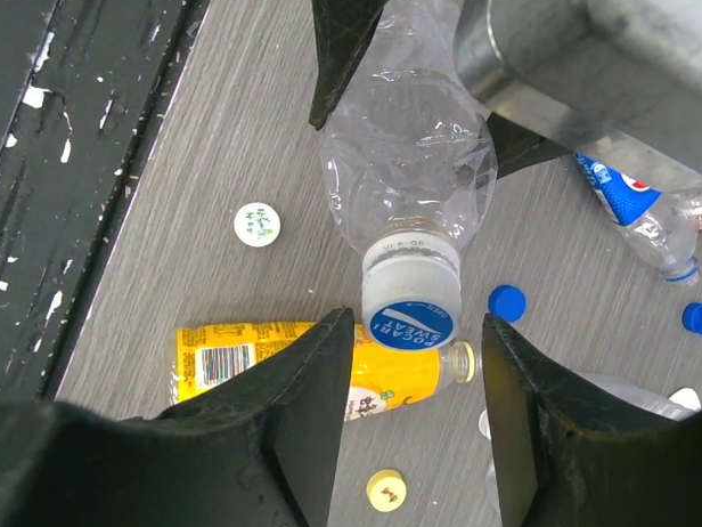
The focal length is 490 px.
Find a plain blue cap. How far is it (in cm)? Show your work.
Location: (507, 299)
Opposite edges: (490, 293), (524, 310)
Size in the image = √((524 − 490)² + (310 − 293)²) = 38 px
Actual size ≈ 3.2 cm
Distance = focal length × actual size / size in the image = 490 × 3.2 / 38 = 41.3 cm
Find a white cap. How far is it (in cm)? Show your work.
Location: (409, 265)
Opposite edges: (411, 233), (411, 350)
Size in the image = 350 − 233 = 117 px
Actual size ≈ 3.6 cm
Distance = focal length × actual size / size in the image = 490 × 3.6 / 117 = 15.1 cm
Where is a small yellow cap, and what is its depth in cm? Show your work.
Location: (386, 483)
Opposite edges: (386, 470), (386, 511)
Size in the image = 511 − 470 = 41 px
Actual size ≈ 3.3 cm
Distance = focal length × actual size / size in the image = 490 × 3.3 / 41 = 39.4 cm
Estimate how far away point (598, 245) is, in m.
0.440
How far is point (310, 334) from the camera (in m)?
0.122
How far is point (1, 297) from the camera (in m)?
0.294
